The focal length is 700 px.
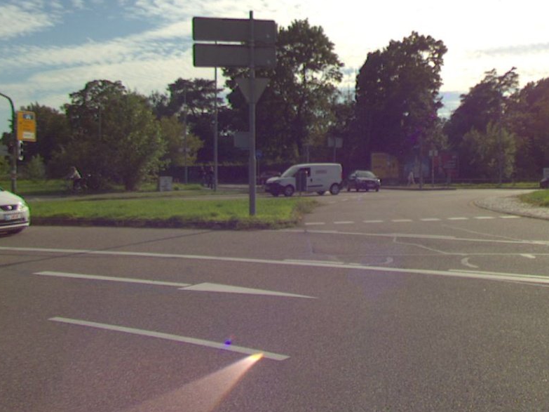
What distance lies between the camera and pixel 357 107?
76535 mm

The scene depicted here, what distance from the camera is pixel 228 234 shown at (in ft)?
51.9

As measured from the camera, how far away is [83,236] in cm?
1630

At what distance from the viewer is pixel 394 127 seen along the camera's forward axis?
241 ft

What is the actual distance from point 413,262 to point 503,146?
7064cm

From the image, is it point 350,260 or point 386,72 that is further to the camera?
point 386,72

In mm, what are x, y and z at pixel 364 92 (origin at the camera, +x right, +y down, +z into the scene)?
(9904, -11990, 75189)

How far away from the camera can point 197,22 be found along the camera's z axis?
16993 mm

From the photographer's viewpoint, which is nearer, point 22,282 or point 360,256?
point 22,282

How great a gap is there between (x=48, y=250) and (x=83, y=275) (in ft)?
12.3

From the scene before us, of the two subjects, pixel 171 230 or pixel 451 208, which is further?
pixel 451 208

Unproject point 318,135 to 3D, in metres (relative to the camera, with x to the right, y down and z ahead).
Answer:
(5.06, -7.64, 78.70)

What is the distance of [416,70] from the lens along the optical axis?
72.7m

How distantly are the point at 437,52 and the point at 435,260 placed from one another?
206 feet

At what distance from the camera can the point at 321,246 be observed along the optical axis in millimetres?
12903

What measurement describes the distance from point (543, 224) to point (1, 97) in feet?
98.1

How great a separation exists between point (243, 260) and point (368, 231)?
179 inches

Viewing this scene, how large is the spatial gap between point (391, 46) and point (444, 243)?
220ft

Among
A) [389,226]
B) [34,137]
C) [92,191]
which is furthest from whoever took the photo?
[92,191]

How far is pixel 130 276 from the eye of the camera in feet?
33.6

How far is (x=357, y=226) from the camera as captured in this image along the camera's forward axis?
16.8m

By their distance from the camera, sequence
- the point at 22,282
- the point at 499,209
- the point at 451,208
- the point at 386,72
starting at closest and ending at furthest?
the point at 22,282
the point at 499,209
the point at 451,208
the point at 386,72

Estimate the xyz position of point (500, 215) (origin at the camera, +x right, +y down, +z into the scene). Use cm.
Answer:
(650, 30, 1946)
